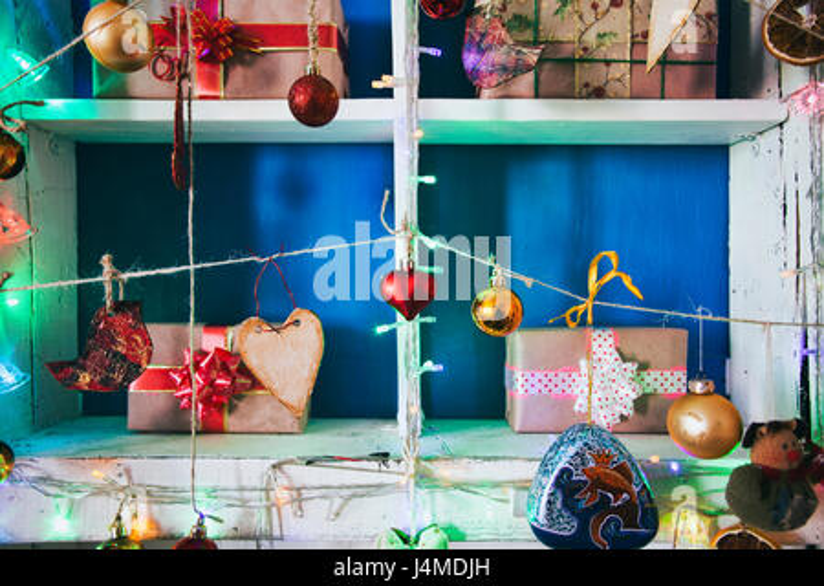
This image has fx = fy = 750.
how far away is the blue painted egg ornament near (x=590, y=495) from the gift box near (x=222, y=407)
(Unit: m)
=> ~0.350 meters
how far away is the wrapped gift box near (x=566, y=370) from the ribbon on gift box near (x=605, y=381)
(Unit: m)
=> ~0.036 meters
What's the minimum gripper opening that fits around the blue painted egg ornament near (x=590, y=495), in m?
=> ~0.094 meters
Measure longest side of the hanging ornament near (x=704, y=416). (Unit: m)
=> ~0.115 meters
